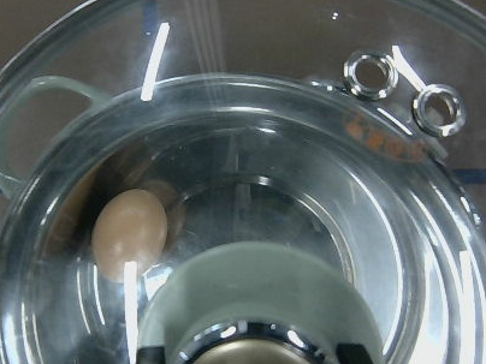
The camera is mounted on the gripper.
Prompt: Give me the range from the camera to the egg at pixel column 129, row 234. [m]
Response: 0.28 meters

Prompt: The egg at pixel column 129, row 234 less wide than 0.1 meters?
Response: yes

